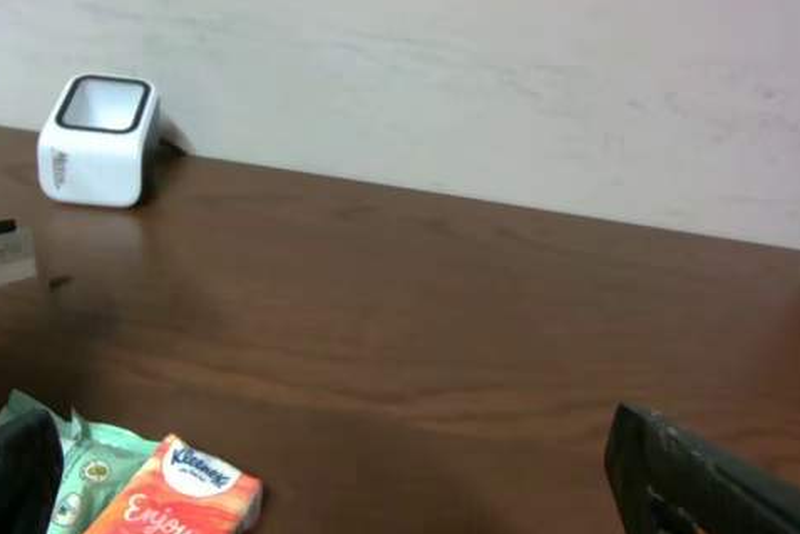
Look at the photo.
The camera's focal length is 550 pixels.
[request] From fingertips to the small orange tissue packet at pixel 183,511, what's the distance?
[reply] 14.8 centimetres
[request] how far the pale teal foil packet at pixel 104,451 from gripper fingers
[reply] 18.1 centimetres
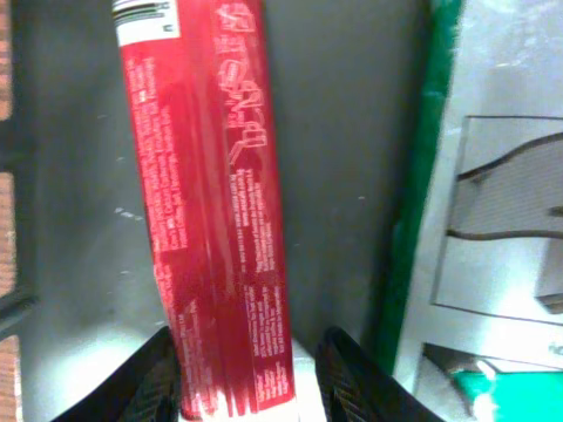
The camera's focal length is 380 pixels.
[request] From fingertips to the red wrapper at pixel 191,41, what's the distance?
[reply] 7.2 centimetres
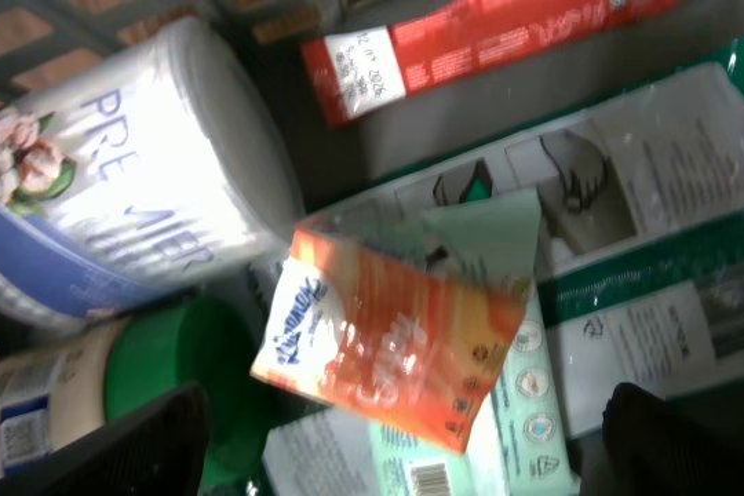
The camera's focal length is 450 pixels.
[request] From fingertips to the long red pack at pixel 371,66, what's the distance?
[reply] 13.6 centimetres
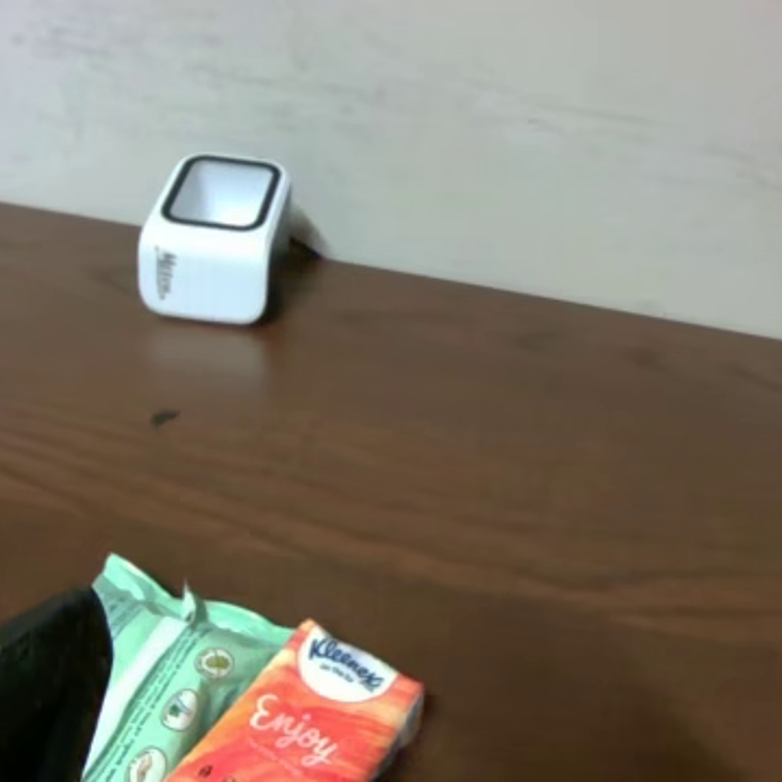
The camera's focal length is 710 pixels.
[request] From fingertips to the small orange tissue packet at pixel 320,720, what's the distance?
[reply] 14.6 centimetres
